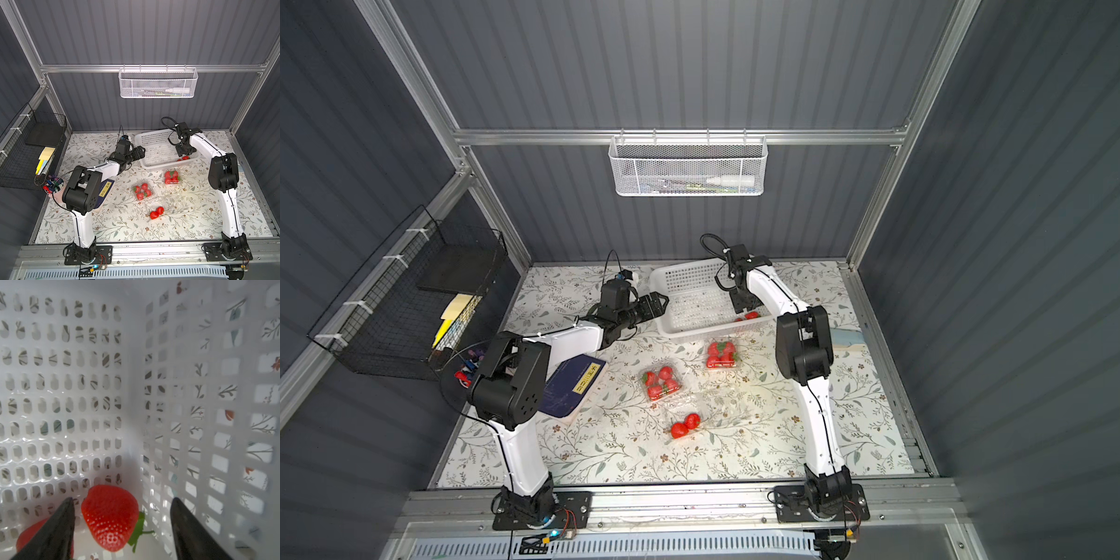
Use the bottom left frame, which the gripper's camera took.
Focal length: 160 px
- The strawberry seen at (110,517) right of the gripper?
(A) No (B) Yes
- A
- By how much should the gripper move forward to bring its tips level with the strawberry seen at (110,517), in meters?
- 0.009 meters
